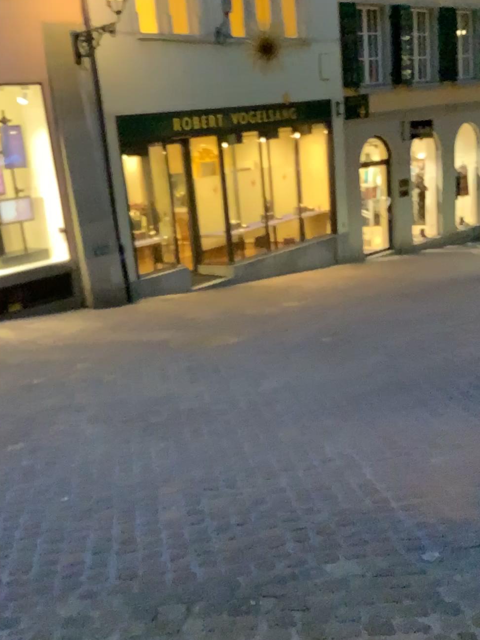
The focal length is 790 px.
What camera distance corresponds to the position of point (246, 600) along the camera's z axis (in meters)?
2.70

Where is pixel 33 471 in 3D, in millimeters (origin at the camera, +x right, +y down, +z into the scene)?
(-1111, 817, 4185)

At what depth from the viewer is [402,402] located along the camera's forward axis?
4.95 meters

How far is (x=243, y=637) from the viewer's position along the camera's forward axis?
2.45m

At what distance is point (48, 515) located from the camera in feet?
11.8

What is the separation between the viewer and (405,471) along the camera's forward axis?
3.84 metres

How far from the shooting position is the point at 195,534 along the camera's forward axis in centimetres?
329

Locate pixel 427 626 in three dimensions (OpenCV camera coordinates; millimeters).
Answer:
(585, 956, 2429)

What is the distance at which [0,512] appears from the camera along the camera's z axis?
3.68 metres

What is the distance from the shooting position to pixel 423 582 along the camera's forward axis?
108 inches

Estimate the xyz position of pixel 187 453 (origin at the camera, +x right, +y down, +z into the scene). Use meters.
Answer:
(-0.28, 0.73, 4.28)

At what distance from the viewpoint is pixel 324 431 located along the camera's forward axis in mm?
4506
